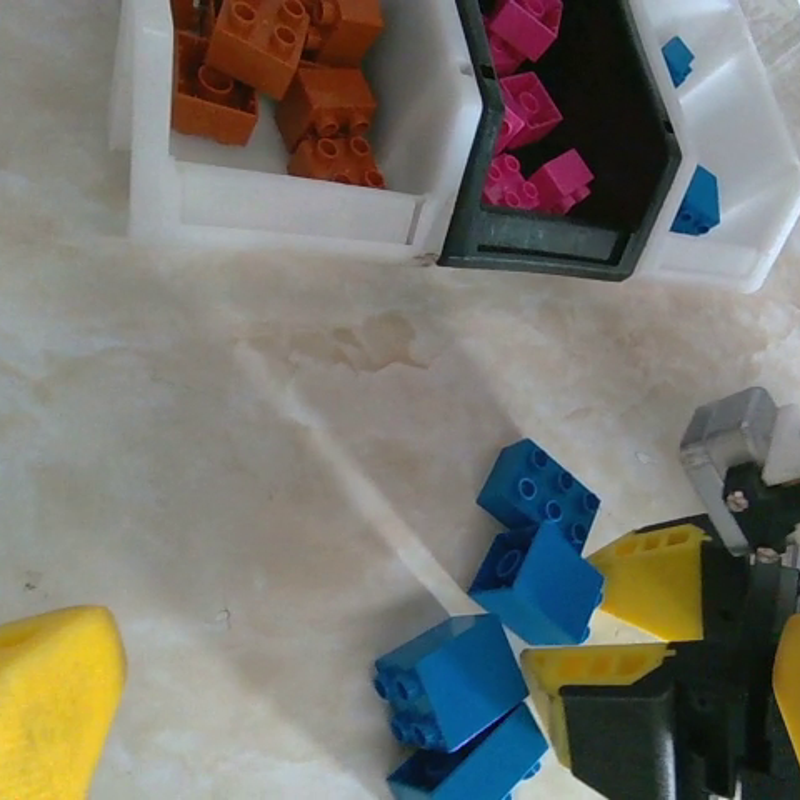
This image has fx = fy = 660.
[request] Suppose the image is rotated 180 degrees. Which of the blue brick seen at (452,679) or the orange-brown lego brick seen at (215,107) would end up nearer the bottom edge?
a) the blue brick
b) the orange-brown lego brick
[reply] b)
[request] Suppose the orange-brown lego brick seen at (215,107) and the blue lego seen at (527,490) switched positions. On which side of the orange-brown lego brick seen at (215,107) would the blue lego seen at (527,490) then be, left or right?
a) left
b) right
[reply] a)
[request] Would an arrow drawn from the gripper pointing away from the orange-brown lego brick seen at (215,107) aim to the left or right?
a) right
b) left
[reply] a)
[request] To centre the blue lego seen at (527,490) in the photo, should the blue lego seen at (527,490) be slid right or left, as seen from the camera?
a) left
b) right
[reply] a)
